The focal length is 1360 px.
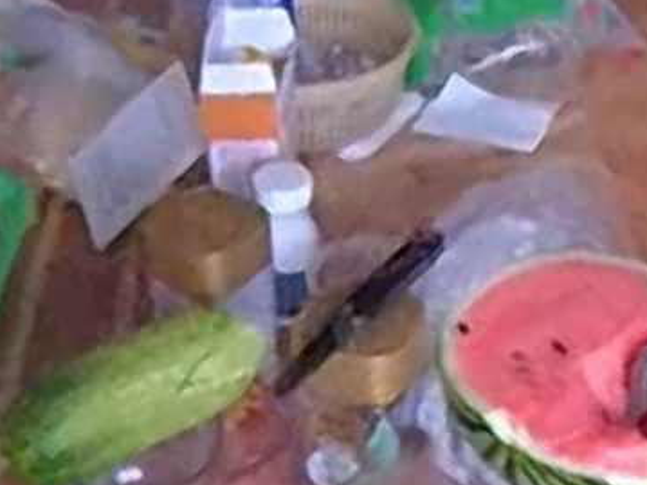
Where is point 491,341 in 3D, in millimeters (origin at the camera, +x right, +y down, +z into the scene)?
(94, 56, 754)

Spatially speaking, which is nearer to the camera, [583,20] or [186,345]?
[186,345]

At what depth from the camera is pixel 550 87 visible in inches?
47.11

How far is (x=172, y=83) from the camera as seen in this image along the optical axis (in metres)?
1.032

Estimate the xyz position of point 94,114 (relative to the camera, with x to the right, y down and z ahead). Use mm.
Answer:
(-176, -99, 1067)

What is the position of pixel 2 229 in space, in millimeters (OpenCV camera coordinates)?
(-220, -9, 959)

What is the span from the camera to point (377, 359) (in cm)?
69.6

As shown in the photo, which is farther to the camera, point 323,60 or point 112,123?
point 323,60

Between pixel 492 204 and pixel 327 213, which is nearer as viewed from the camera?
pixel 492 204

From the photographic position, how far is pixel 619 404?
0.746 metres

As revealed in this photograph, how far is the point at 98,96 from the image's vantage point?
3.496ft

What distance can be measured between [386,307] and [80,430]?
169mm

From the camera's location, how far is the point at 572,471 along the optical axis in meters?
0.696

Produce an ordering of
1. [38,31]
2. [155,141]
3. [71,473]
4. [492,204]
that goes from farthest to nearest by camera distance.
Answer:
[38,31]
[155,141]
[492,204]
[71,473]

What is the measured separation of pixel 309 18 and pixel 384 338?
22.19 inches

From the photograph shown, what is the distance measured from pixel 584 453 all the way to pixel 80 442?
0.846 ft

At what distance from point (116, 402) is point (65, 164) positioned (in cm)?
40.9

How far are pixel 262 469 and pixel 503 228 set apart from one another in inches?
8.11

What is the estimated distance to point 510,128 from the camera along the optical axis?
1.139m

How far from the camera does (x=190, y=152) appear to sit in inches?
39.26

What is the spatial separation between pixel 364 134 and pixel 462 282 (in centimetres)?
36.7

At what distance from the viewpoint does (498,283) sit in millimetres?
784

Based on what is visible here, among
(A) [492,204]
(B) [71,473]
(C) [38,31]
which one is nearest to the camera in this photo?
(B) [71,473]
